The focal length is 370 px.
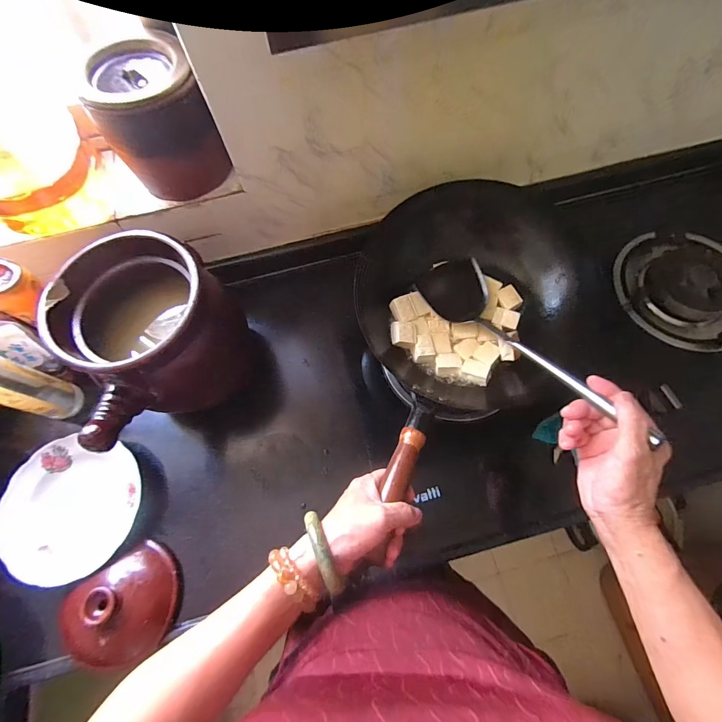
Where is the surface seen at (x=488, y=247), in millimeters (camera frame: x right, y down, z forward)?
(192, -170, 557)

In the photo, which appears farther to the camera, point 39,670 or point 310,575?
point 39,670

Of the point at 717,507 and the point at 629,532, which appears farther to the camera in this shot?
the point at 717,507

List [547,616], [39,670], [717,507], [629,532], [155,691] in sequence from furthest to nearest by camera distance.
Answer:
[547,616] → [717,507] → [39,670] → [629,532] → [155,691]

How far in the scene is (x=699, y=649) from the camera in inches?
11.58

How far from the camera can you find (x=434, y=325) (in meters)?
0.564

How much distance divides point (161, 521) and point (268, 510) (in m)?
0.163

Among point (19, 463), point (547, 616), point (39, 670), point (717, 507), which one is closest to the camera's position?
point (39, 670)

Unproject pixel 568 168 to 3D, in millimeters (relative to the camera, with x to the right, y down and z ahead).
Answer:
(387, -359, 693)

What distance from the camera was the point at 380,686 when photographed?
218 millimetres

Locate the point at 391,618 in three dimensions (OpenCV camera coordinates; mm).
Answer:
(26, 217, 313)

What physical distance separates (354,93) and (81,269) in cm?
45.6

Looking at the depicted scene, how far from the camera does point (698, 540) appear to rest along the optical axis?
1.113 metres

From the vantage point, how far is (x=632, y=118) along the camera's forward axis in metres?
0.630

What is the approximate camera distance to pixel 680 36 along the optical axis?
52.7 cm

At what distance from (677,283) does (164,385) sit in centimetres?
88.4

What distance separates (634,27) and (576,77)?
0.075m

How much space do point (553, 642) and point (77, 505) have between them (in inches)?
54.28

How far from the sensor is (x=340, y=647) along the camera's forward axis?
294 millimetres

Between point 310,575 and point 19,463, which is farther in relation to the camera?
point 19,463

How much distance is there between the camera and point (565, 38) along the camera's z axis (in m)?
0.472

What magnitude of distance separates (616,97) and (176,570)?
3.180 feet

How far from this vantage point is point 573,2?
439 mm
